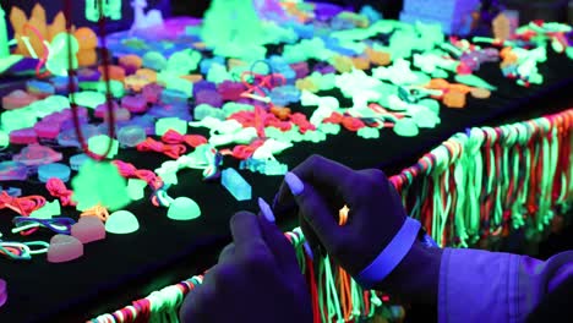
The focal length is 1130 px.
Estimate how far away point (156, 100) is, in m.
1.232
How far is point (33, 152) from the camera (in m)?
1.050
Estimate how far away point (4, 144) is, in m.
1.079
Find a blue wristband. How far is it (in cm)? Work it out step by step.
Position in the image: (389, 255)
Edge pixels: (363, 286), (418, 222)
Span in pixels = sqrt((418 - 363)^2 + (286 - 222)^2) = 84 px
Physical span: about 6.3 cm
Depth = focal length * physical span / span in pixels = 1130 * 6.3 / 84 = 84.8 cm
